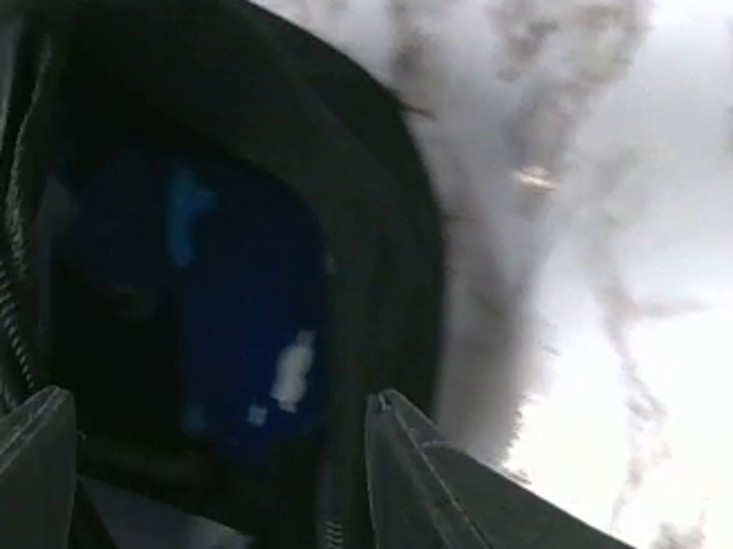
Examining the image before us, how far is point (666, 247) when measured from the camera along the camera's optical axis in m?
0.261

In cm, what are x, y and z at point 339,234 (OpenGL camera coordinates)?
(-0.7, 0.9, -20.5)

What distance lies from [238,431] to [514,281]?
95 mm

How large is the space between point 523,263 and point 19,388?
155mm

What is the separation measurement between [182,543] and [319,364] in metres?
0.060

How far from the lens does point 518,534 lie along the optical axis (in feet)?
0.284

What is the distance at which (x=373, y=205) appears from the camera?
0.215 metres

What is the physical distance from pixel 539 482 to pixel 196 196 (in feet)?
0.444

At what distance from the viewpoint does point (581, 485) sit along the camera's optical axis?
27.0 centimetres

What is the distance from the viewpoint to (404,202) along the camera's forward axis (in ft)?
0.788

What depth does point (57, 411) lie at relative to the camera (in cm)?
12.5

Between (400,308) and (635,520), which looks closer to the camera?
(400,308)

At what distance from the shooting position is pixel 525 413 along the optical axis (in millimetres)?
275

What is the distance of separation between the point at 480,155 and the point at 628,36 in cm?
5.3

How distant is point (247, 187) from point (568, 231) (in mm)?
96

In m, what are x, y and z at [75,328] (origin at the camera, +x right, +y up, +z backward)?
(-0.089, -0.016, -0.260)

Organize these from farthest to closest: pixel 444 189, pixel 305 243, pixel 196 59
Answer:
pixel 444 189 → pixel 305 243 → pixel 196 59

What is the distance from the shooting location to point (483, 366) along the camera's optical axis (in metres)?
0.279

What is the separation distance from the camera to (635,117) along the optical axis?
0.263 m

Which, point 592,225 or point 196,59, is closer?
point 196,59

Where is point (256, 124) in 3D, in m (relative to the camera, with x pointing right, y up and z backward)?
(-0.026, 0.035, -0.204)

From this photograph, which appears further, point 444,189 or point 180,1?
point 444,189

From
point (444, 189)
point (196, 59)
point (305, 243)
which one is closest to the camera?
point (196, 59)
